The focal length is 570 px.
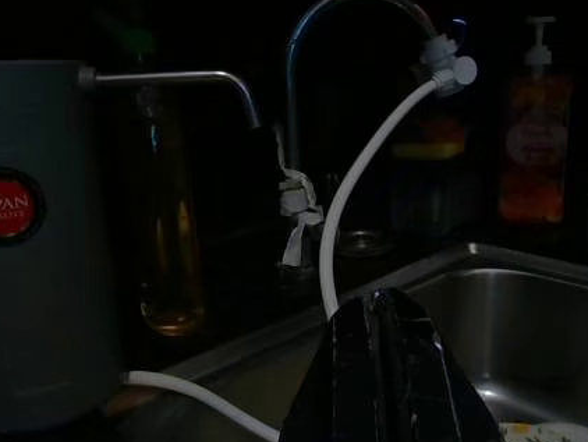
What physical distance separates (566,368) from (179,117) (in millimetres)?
530

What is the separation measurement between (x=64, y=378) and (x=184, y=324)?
15.5cm

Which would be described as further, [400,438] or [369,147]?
[369,147]

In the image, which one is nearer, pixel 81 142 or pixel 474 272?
pixel 81 142

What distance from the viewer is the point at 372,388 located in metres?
0.07

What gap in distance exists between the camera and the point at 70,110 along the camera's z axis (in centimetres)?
36.1

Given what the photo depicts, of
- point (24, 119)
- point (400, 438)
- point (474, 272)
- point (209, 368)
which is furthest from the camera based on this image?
point (474, 272)

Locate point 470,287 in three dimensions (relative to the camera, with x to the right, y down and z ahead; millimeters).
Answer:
(222, 84, 693)

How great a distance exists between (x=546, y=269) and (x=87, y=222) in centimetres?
54.1

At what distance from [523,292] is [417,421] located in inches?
26.44

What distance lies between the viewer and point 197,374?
49.8 cm

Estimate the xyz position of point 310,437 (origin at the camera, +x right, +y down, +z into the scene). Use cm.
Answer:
(0.2, 2.7, 6.9)

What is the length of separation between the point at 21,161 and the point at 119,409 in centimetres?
21.9

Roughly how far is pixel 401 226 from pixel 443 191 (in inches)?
2.90

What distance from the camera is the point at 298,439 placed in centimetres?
6.9

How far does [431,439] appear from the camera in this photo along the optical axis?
0.219 ft

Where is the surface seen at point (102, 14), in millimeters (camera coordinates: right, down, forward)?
(-160, -174, 490)

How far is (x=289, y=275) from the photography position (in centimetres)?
64.0

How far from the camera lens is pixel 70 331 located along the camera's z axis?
38.5 cm

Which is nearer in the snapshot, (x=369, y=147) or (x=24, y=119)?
(x=24, y=119)

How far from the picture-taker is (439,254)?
715mm

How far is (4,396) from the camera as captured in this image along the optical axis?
0.38 m

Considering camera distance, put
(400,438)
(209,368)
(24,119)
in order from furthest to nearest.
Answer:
(209,368), (24,119), (400,438)
